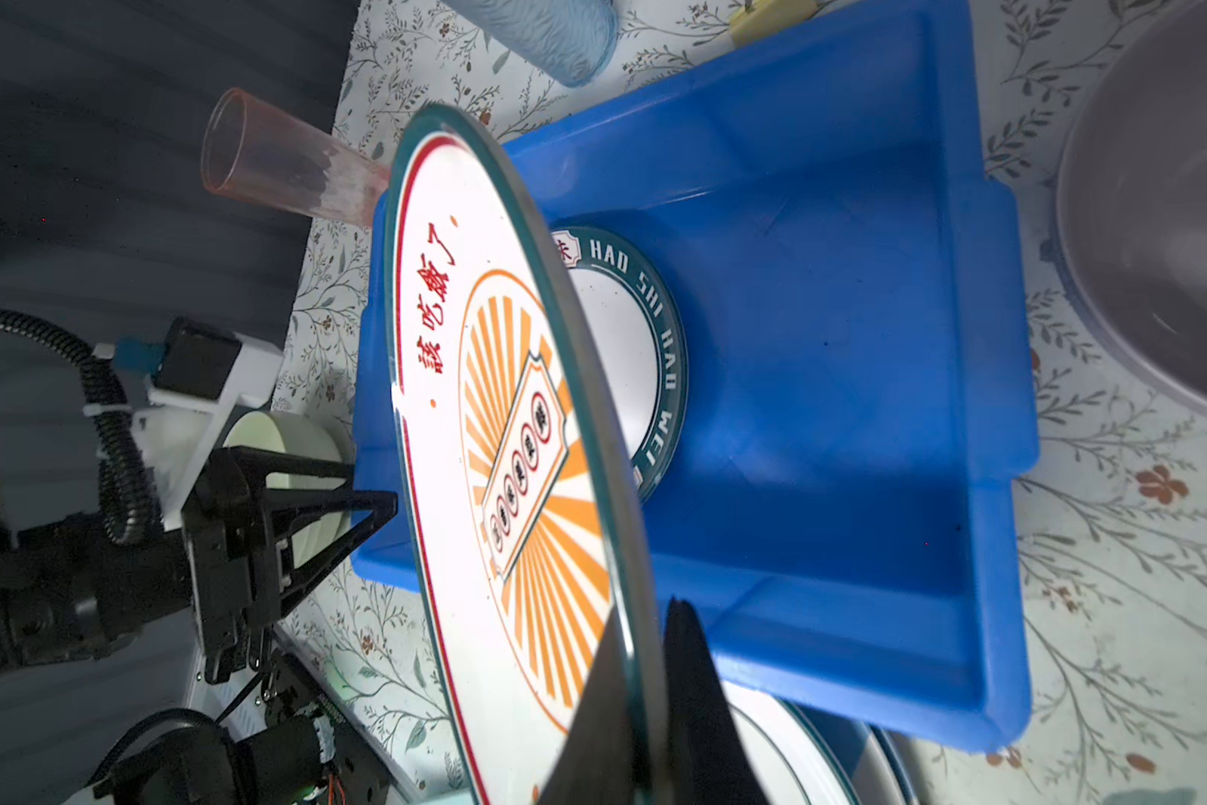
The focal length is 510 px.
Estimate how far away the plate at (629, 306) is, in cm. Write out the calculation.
Real span ~ 14.4 cm
Edge pixels: (600, 228), (674, 451)
Apparent span = sqrt((674 - 600)**2 + (451 - 228)**2) = 235 px
Distance = focal length * real span / apparent span = 510 * 14.4 / 235 = 31.3 cm
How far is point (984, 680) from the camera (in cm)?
15.5
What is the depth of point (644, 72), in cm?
37.4
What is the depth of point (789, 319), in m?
0.291
